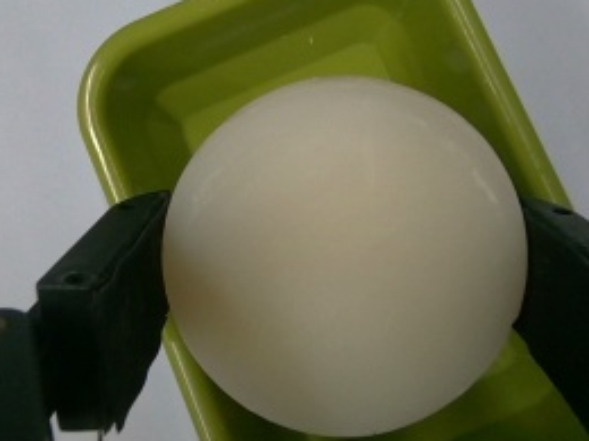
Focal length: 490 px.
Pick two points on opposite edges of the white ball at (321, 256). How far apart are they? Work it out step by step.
True size ≈ 5.5 cm
Opposite edges: (164, 256), (524, 256)
Apparent size = 524 − 164 = 360 px
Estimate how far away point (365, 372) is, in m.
0.070
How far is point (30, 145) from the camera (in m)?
0.150
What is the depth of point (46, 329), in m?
0.062
